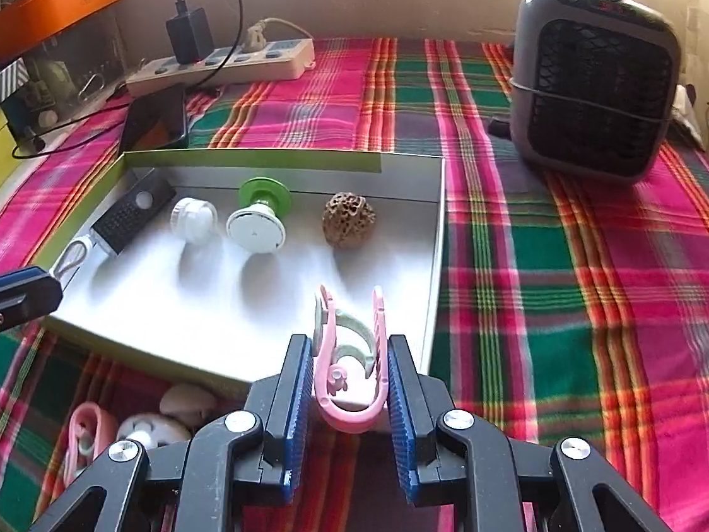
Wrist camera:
- the walnut breadth: 29 mm
- farther item, the pink clip at (330, 373) vs the walnut: The walnut
